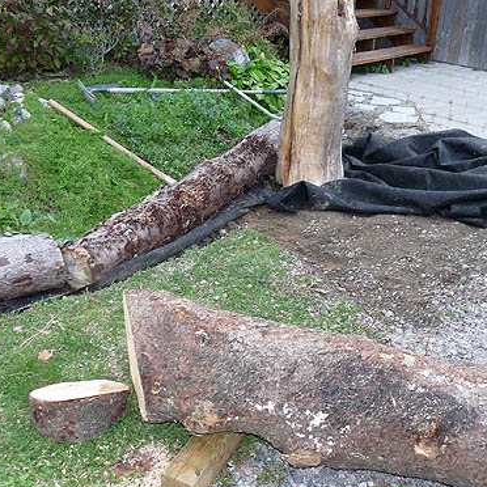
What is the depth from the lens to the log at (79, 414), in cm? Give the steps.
Opposite edges: (28, 404), (128, 396)
Physical size across the view ≈ 29.1 cm
Apparent size = √((128 − 28)² + (404 − 396)²) = 100 px
Focal length ≈ 650 px
Depth = focal length × physical size / apparent size = 650 × 29.1 / 100 = 189.2 cm
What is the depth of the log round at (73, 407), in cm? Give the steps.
Opposite edges: (28, 401), (129, 393)
Physical size across the view ≈ 29.4 cm
Apparent size = √((129 − 28)² + (401 − 393)²) = 101 px
Depth = focal length × physical size / apparent size = 650 × 29.4 / 101 = 189.2 cm
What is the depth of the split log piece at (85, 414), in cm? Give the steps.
Opposite edges: (28, 402), (130, 392)
Physical size across the view ≈ 29.4 cm
Apparent size = √((130 − 28)² + (402 − 392)²) = 102 px
Depth = focal length × physical size / apparent size = 650 × 29.4 / 102 = 187.4 cm
